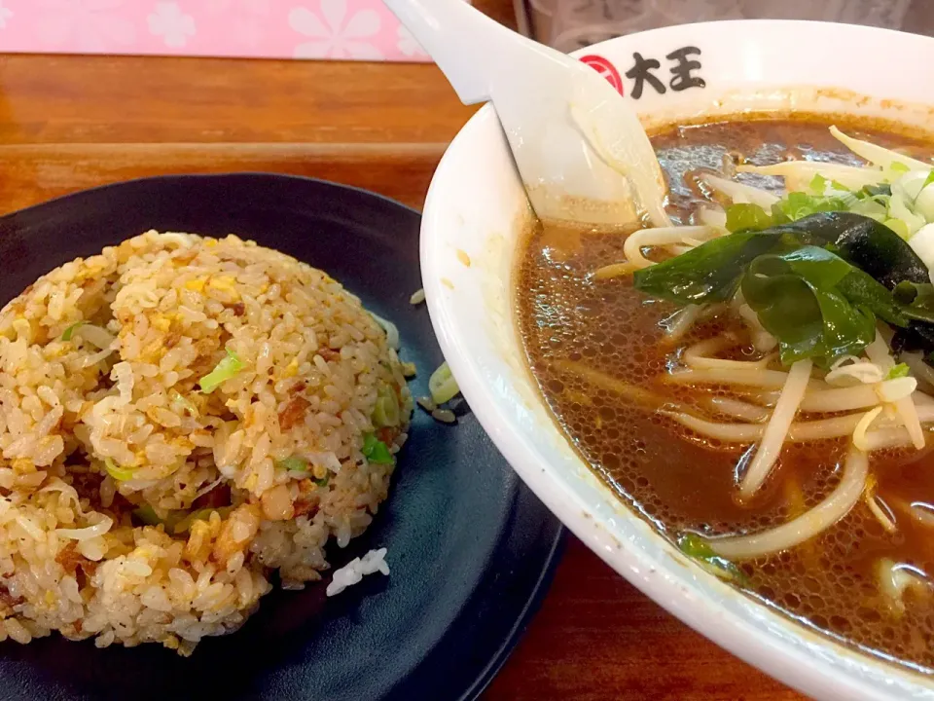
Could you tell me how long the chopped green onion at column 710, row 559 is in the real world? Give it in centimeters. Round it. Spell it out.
Two centimetres

